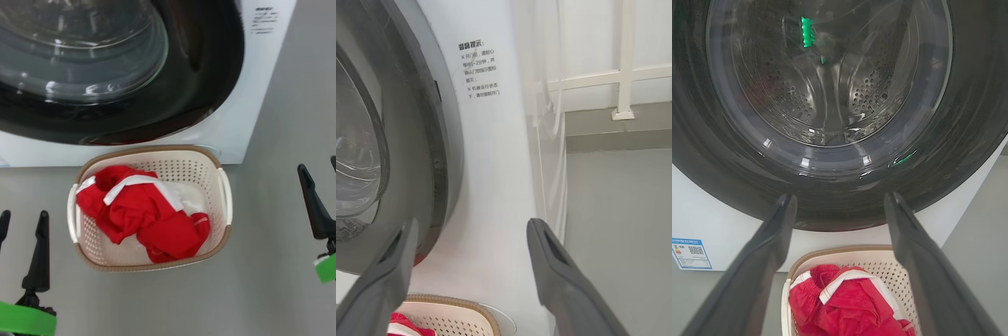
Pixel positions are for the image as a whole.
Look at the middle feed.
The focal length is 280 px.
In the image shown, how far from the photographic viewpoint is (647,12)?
97.7cm

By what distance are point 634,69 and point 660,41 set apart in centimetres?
13.9

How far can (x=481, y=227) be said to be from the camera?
0.343 meters

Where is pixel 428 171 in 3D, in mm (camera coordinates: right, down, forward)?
(-73, 3, 259)

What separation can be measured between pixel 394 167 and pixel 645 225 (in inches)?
24.86

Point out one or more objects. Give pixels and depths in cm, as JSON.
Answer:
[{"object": "white railing", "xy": [624, 75], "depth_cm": 98.0}]

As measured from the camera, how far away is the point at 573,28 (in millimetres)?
1024

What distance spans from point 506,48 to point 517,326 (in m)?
0.418

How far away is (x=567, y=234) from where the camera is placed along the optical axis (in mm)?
712

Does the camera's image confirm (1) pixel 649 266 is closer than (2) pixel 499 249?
No

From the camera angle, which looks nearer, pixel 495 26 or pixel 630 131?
pixel 495 26

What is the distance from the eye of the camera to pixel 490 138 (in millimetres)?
275

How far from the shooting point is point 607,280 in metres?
0.587

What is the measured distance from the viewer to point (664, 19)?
3.210 ft

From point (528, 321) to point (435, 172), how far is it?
31.0cm

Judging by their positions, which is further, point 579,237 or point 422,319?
point 579,237

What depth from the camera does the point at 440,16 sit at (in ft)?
0.744

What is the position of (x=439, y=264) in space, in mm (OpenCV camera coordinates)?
(-99, 148, 408)
